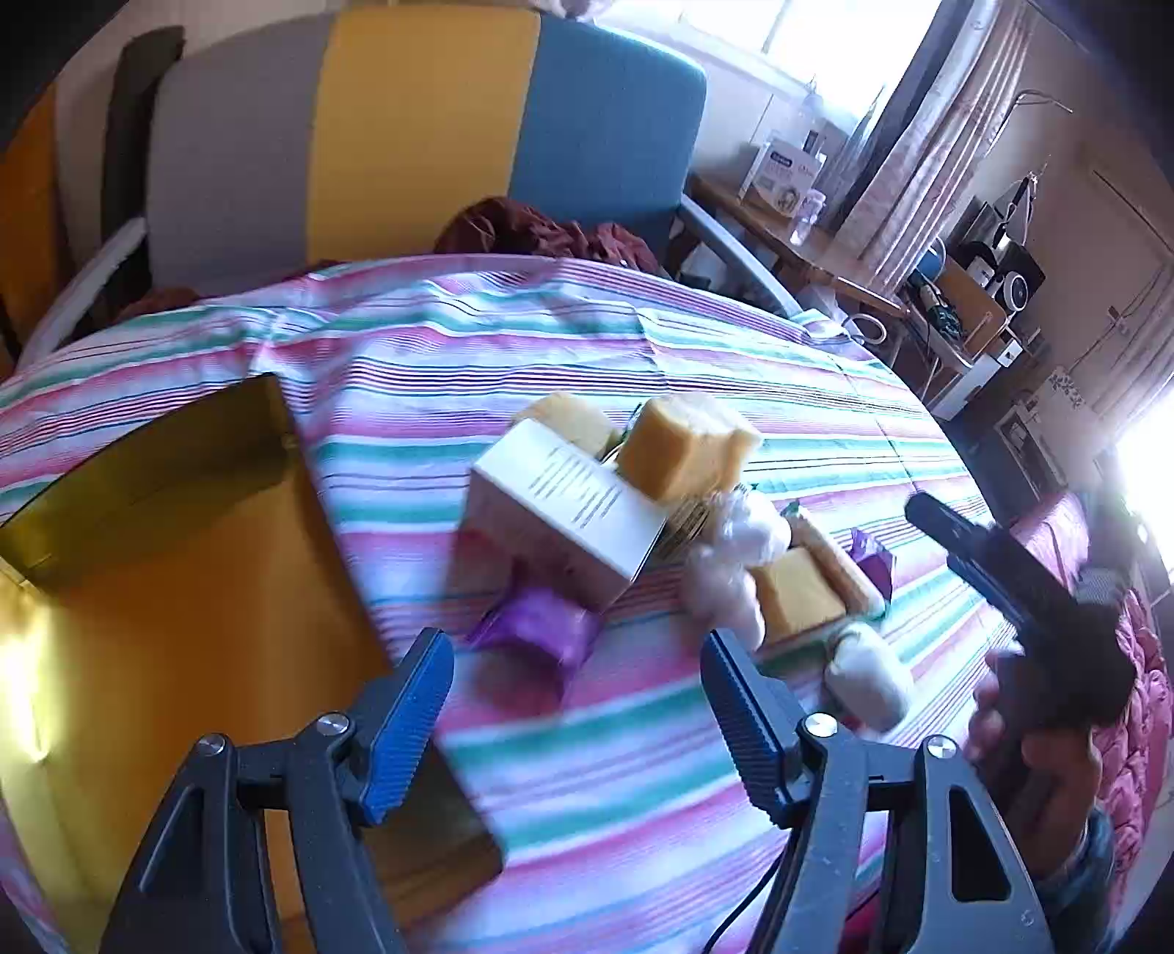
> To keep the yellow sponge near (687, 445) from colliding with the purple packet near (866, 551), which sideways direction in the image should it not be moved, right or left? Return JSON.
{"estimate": "right"}
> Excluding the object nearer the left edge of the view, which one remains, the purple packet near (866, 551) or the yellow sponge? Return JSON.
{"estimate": "the purple packet"}
